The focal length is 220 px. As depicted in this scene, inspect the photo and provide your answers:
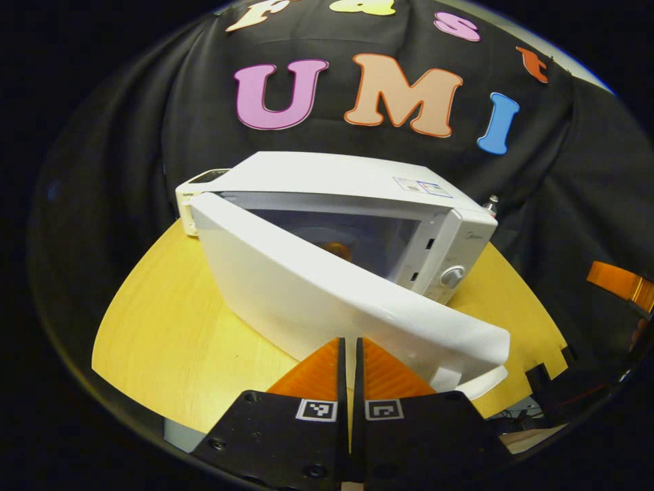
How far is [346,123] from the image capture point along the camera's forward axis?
55.6cm

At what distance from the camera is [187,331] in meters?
0.301

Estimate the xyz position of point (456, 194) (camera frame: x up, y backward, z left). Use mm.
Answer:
(93, -287, -198)

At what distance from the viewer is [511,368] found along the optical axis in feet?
0.796

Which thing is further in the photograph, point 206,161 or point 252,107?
point 206,161

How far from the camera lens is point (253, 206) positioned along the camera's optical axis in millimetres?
251

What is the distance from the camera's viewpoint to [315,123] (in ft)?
1.873

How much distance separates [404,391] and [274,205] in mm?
239

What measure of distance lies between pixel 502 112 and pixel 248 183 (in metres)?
0.801

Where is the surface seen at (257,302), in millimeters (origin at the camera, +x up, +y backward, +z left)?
(-71, -228, 79)

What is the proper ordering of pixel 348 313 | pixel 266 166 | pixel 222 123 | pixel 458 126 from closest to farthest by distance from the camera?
1. pixel 348 313
2. pixel 266 166
3. pixel 458 126
4. pixel 222 123

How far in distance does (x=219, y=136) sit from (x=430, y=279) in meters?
0.804

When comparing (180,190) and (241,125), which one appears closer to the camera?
(180,190)

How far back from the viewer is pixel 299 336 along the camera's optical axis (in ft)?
0.703

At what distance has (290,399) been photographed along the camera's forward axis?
6.8 cm

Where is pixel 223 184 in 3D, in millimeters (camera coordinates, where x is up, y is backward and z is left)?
(90, -253, 138)

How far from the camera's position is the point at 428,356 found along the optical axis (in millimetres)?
118

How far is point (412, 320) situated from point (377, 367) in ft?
0.131

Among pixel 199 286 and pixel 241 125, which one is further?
pixel 241 125

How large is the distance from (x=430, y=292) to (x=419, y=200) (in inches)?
6.67

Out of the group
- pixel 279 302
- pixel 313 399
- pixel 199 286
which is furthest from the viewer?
pixel 199 286

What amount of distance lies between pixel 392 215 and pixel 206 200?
223 mm

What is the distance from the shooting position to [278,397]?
6.8 centimetres
